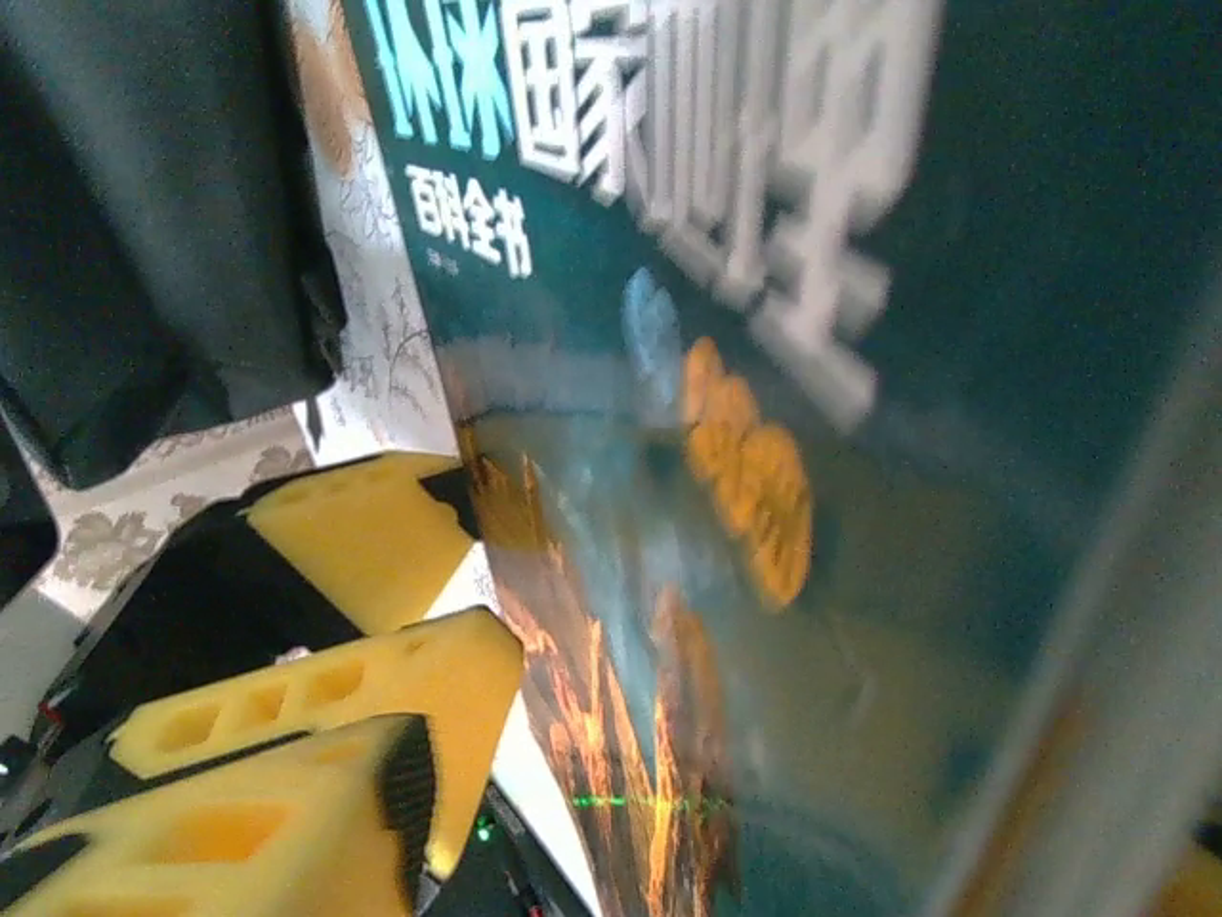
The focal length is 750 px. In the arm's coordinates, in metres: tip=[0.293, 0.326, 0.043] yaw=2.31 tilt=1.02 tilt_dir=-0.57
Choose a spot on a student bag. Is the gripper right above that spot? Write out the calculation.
Student bag: pixel (134, 211)
Spot straight below the gripper: (800, 637)
Error right in the image ≈ -0.200 m
Error up in the image ≈ 0.016 m
Image right, in the arm's axes = (cos(yaw), sin(yaw)) = (cos(2.31), sin(2.31)) = (-0.674, 0.739)
Image up, in the arm's axes = (-sin(yaw), cos(yaw)) = (-0.739, -0.674)
Move = error right · image right + error up · image up = -0.200 · (-0.674, 0.739) + 0.016 · (-0.739, -0.674) = (0.123, -0.159) m
Target = tip + move = (0.293, 0.326) + (0.123, -0.159) = (0.416, 0.167) m
Distance to move = √(0.123² + (-0.159)²) = 0.201 m
Lined up (within 0.02 m)? 0.201 ≥ 0.02, so no
